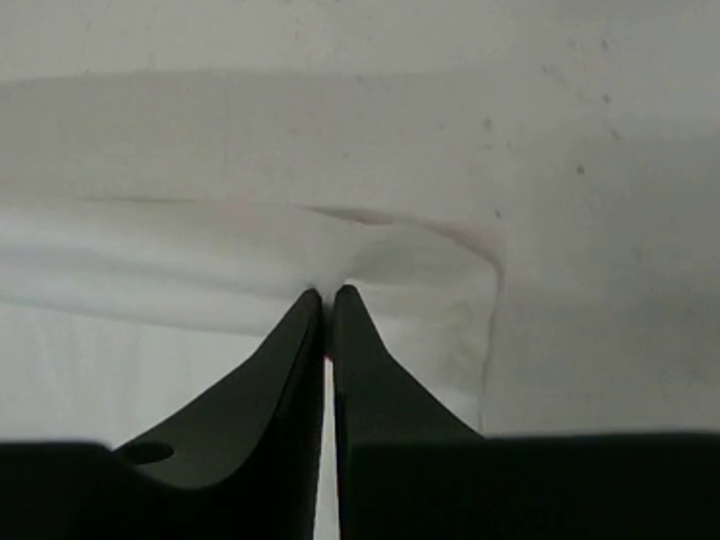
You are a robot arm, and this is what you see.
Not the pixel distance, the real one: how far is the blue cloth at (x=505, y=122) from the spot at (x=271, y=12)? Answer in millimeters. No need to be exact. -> Not in this picture.
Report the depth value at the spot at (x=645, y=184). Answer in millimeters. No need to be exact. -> 172
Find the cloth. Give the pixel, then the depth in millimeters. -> (x=120, y=248), 287 mm
